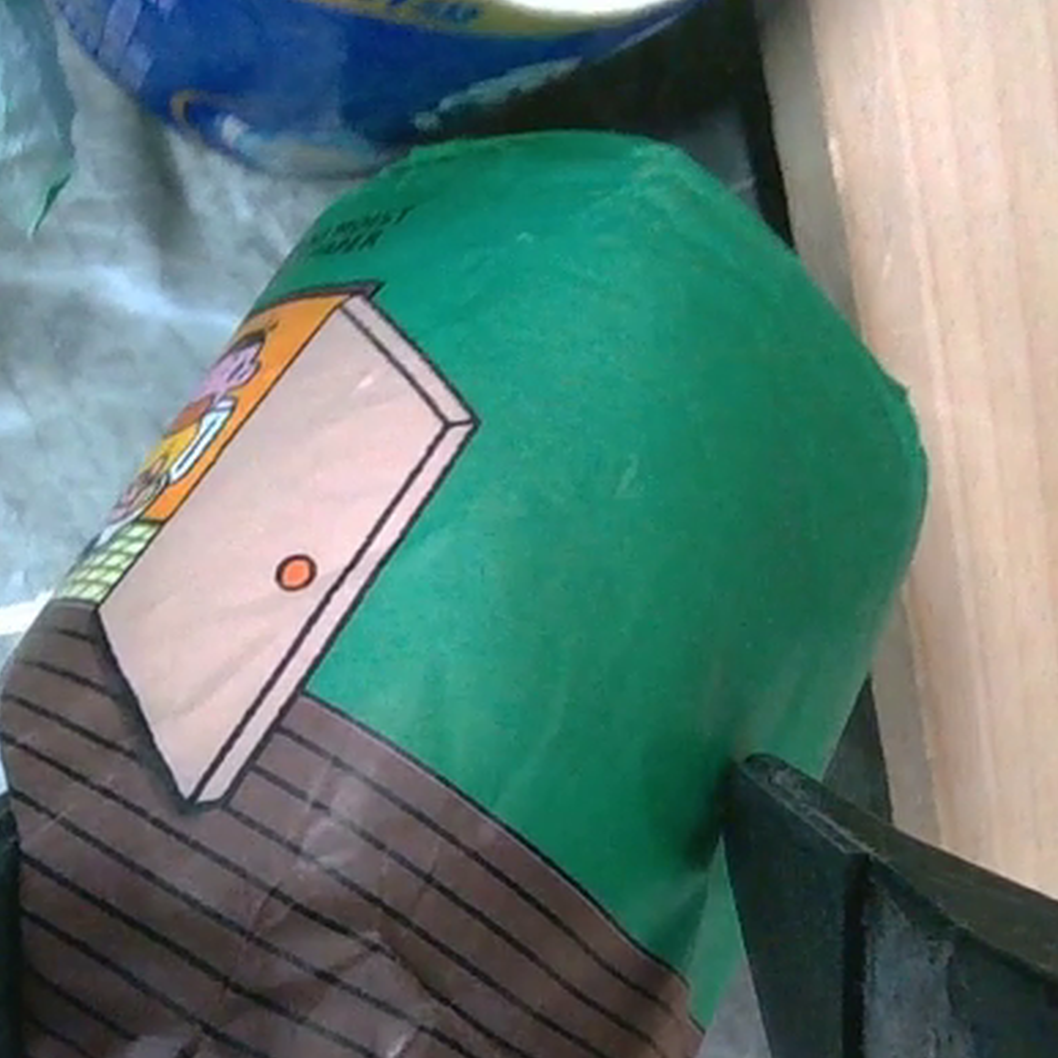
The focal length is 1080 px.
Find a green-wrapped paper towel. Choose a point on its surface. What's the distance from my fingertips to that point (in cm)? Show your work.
Where the fingertips would meet: pixel (449, 762), depth ≈ 14.9 cm
Green-wrapped paper towel: pixel (534, 539), depth ≈ 11.6 cm
Forward = object depth - fingertip depth = 11.6 - 14.9 = -3.3 cm
Right of the fingertips ≈ 1.0 cm
Down from the fingertips ≈ -2.8 cm
Total distance = sqrt(forward^2 + right^2 + down^2) = sqrt((-3.3)^2 + 1.0^2 + (-2.8)^2) = 4.4 cm
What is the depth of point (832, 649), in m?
0.147
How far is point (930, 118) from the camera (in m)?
0.183
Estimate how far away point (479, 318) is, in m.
0.126
